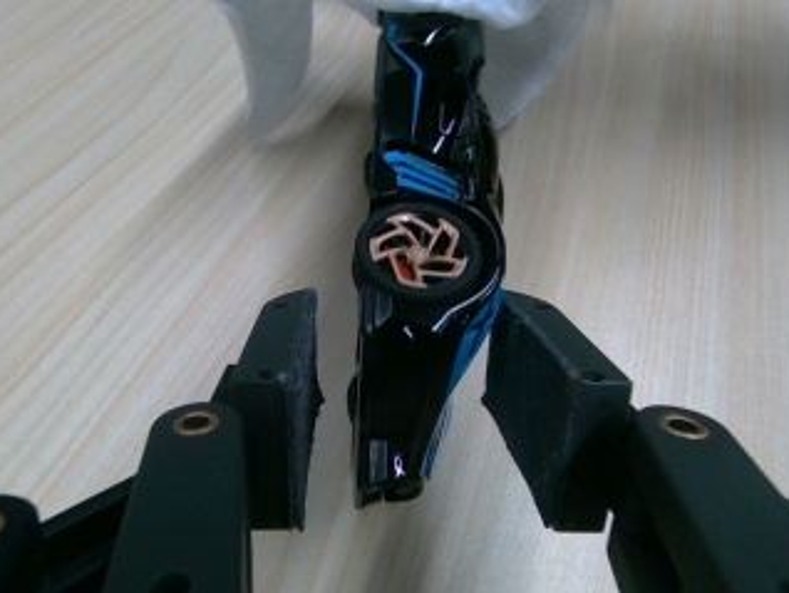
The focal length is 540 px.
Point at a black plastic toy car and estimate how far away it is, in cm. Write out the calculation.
Pixel: (427, 249)
Edges: (353, 258), (502, 263)
Apparent size = sqrt((502 - 353)^2 + (263 - 258)^2) = 149 px
Real size ≈ 2.2 cm
Depth = focal length * real size / apparent size = 540 * 2.2 / 149 = 8.0 cm
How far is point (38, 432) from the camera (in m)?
0.139
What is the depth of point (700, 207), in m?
0.193
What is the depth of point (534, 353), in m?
0.084
